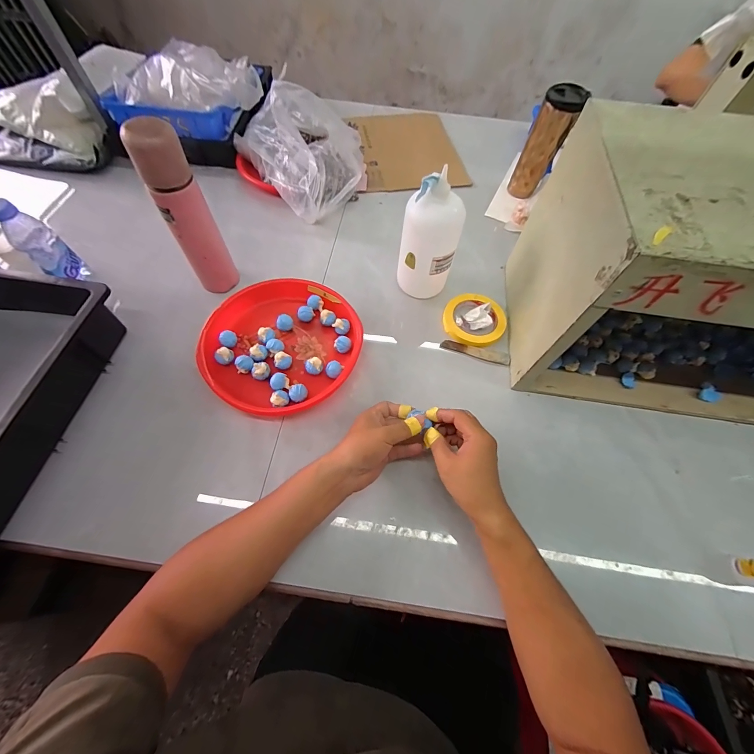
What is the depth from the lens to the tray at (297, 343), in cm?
53.7
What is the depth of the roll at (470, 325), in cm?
58.3
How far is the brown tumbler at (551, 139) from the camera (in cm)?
68.0
